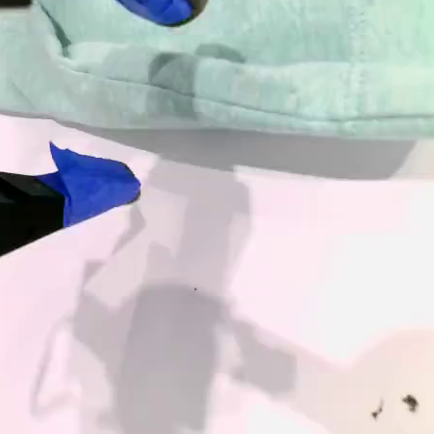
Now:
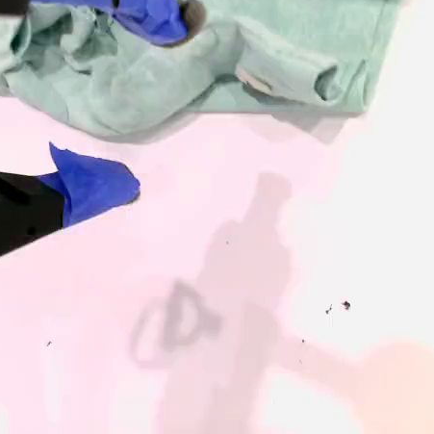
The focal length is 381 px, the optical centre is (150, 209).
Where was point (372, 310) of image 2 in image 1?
out of view
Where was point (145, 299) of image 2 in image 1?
[81, 414]
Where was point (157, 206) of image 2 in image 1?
[106, 270]
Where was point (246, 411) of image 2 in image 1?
out of view
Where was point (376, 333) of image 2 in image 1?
out of view
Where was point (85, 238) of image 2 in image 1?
[9, 315]
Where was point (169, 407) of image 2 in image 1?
out of view
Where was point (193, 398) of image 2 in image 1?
out of view
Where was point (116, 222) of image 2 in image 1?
[51, 293]
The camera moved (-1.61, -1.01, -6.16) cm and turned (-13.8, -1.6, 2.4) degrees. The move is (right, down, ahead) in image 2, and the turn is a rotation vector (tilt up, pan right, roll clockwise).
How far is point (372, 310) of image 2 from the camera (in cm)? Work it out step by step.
Match in image 1: out of view, so can't triangulate
Depth by eye ≈ 14.7 cm
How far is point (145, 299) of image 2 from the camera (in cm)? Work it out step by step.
Match in image 1: (81, 414)
Lens distortion: small
Corrected for the turn = (81, 414) rotated by (13.8, 1.6, -2.4) degrees = (104, 309)
Shift in x = 104 - 145 = -41 px
Pixels from centre = 104 - 150 = -46 px
Depth = (focal length * move right - pixels from centre * move ahead) / shift = (381 * (-1.61) - (-46) * (-6.16)) / (-41) = (-613.41 - 283.36) / (-41) = -896.77 / (-41) = 21.9 cm
